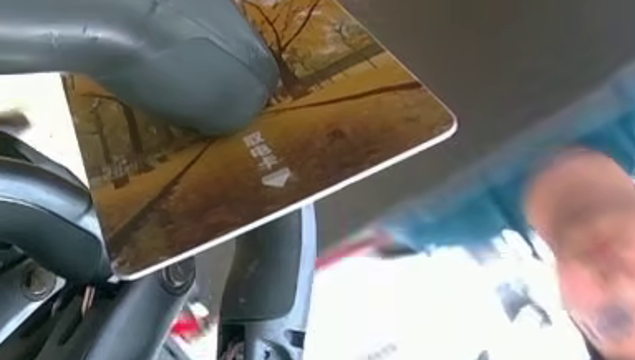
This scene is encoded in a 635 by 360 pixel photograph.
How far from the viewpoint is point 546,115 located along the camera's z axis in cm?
33.4

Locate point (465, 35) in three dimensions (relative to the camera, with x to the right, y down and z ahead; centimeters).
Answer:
(7.0, -6.9, 36.1)

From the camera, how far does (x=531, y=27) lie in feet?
1.137

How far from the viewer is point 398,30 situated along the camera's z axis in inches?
14.86

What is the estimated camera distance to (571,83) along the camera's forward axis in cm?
33.2

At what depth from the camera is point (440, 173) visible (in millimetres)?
350

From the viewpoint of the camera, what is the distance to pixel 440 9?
1.213 feet

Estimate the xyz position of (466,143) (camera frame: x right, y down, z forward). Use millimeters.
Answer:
(69, -16, 348)

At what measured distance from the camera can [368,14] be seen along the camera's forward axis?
1.271 ft

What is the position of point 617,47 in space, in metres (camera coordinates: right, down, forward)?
(0.128, -0.056, 0.327)

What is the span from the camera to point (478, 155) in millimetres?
344

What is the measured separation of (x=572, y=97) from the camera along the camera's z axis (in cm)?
33.1
